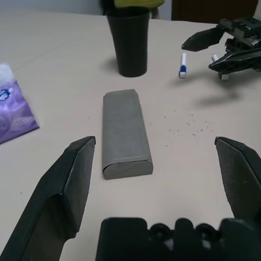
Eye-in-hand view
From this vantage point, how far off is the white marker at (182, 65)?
0.448 m.

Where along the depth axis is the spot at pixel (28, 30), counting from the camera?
0.770 m.

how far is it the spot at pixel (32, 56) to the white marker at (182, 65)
0.390 m.

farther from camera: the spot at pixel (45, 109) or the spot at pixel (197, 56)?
The spot at pixel (197, 56).

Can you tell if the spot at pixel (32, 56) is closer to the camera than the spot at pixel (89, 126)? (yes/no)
No.

